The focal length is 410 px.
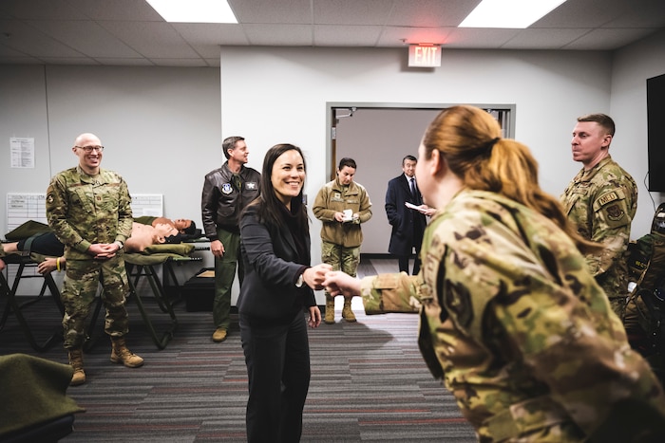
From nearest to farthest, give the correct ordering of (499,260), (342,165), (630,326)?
1. (499,260)
2. (630,326)
3. (342,165)

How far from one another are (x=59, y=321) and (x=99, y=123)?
229cm

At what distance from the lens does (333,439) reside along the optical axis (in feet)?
6.74

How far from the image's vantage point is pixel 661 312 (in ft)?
7.91

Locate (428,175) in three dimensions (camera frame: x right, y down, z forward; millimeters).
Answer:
(223, -108, 954)

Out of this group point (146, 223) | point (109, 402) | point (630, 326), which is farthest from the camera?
point (146, 223)

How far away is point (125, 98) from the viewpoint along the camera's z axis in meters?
4.86

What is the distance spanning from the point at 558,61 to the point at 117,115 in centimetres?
487

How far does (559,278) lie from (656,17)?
3.77 m

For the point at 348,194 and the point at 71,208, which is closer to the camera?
the point at 71,208

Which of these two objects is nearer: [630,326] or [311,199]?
[630,326]

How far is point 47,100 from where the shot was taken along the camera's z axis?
4.78 m

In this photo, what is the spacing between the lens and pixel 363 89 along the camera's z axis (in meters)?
4.14

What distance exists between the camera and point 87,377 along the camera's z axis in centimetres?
278

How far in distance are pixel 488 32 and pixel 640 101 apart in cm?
156

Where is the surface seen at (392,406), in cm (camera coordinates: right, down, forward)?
(35, 107, 238)

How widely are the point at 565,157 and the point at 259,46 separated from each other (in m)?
3.29

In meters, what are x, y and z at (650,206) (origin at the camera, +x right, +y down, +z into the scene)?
(2.89, -0.14, 3.75)

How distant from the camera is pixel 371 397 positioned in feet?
8.13

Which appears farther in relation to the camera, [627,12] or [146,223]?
[146,223]

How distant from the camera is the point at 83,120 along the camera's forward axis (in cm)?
482

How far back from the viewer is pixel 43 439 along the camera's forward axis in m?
1.05

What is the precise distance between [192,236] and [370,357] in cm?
253
